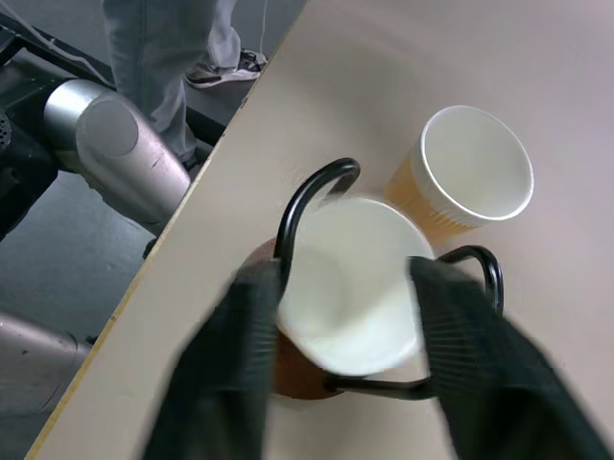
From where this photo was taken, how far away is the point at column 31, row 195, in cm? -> 34.4 cm from the camera.
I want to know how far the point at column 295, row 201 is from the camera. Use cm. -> That's 13.1 cm.
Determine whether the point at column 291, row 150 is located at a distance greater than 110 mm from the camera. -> Yes.
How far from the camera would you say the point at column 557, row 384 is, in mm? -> Approximately 61 mm.
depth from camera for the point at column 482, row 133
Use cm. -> Its depth is about 23.9 cm.
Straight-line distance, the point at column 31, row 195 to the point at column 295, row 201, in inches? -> It's about 12.9 in.
